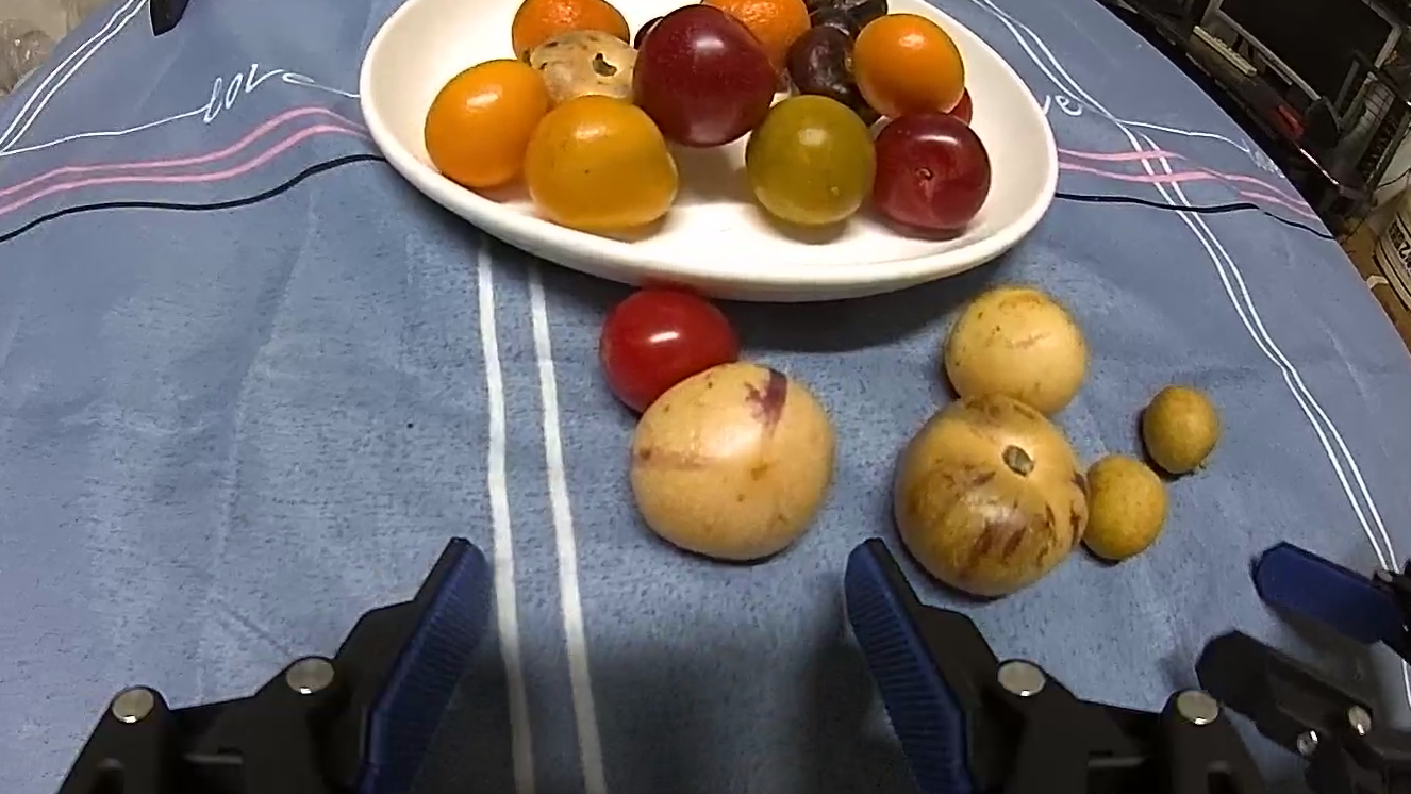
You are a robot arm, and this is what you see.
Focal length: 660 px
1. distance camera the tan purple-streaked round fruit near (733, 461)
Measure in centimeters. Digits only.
11.8
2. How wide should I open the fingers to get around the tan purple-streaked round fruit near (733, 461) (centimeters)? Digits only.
4.0
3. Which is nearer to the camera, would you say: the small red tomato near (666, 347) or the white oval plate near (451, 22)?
small red tomato
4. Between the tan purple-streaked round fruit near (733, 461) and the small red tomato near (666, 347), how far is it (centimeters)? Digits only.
3.5
